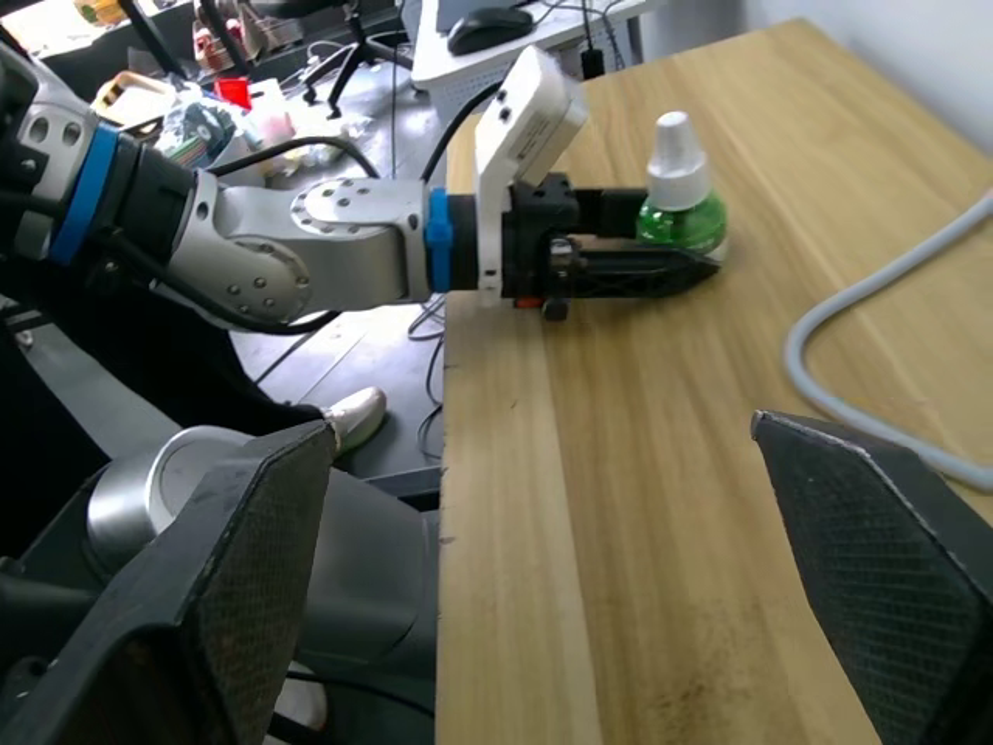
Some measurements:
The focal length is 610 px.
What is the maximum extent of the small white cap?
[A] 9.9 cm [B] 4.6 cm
[B]

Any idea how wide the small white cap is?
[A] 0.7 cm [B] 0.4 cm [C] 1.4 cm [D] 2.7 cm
[D]

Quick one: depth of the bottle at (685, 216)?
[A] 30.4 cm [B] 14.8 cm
[A]

